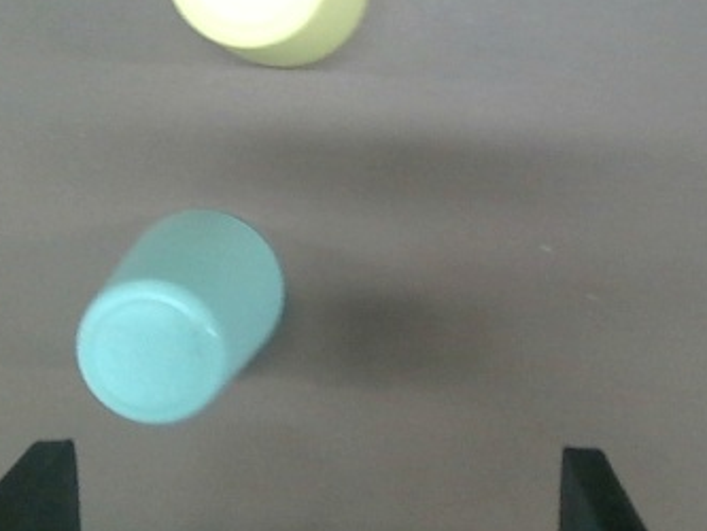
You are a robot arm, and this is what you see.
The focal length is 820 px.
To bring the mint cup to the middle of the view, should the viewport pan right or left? Left
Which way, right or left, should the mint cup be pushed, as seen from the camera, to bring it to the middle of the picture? Right
